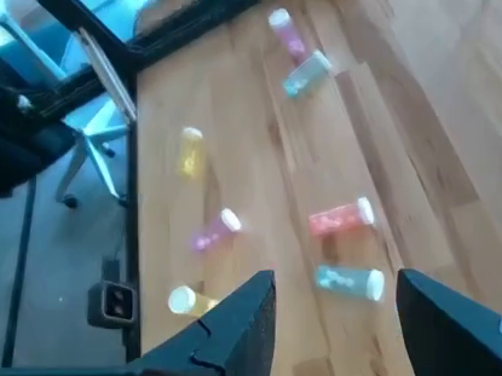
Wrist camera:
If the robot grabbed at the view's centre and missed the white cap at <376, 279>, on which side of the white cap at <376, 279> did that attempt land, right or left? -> Left.
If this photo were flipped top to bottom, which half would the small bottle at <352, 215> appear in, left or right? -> Right.
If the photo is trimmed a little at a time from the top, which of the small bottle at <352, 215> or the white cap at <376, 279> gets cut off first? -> The small bottle.
